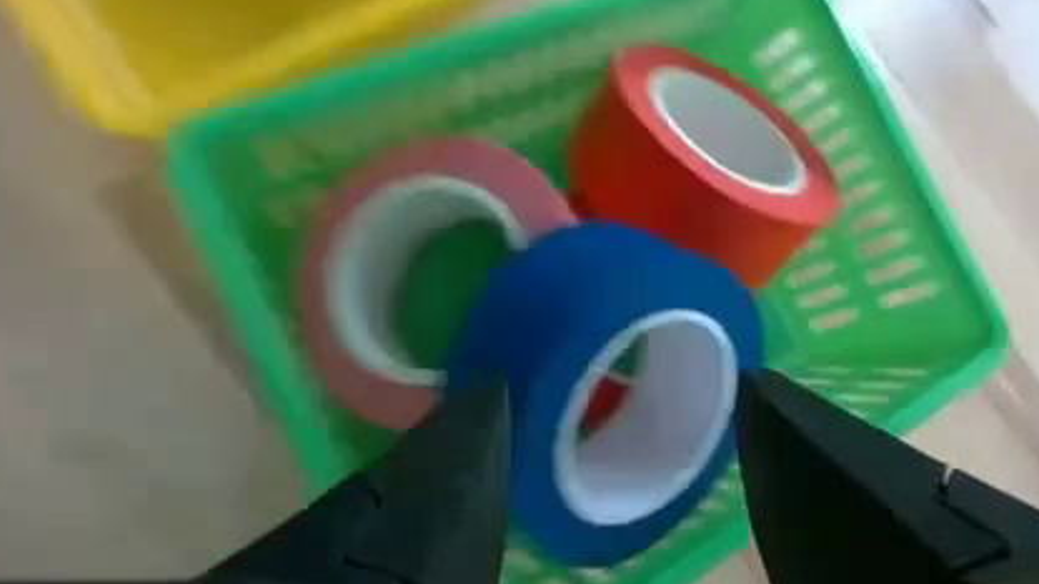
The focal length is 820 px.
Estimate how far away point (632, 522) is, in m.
0.138
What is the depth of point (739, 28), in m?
0.200
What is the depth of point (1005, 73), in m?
0.285
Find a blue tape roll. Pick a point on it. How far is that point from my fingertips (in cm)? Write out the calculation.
Where the fingertips would meet: pixel (644, 412), depth ≈ 10.9 cm
Blue tape roll: pixel (557, 317), depth ≈ 13.0 cm
Ahead = object depth - fingertip depth = 13.0 - 10.9 = 2.1 cm
Right of the fingertips ≈ -1.2 cm
Down from the fingertips ≈ -1.2 cm
Distance = √(ahead² + right² + down²) = √(2.1² + (-1.2)² + (-1.2)²) = 2.7 cm
